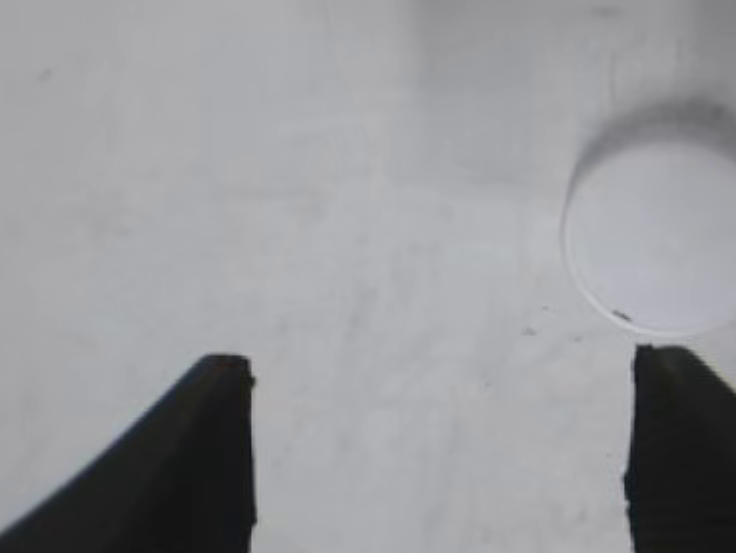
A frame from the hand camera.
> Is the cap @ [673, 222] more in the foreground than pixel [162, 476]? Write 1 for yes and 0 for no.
0
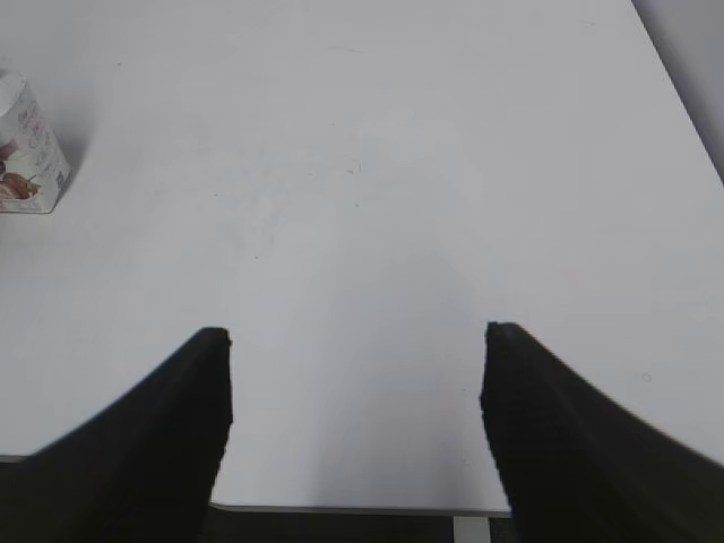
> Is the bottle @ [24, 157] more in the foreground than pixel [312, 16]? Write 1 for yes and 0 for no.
1
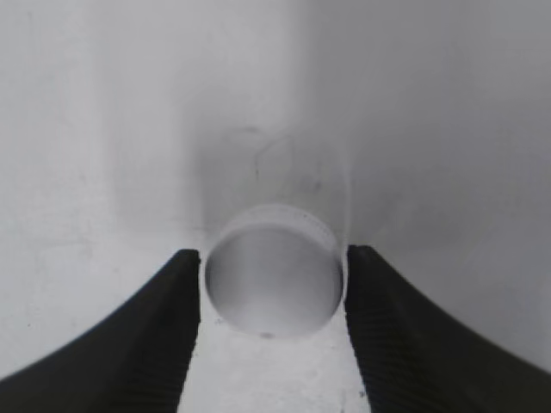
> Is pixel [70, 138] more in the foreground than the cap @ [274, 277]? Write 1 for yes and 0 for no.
0
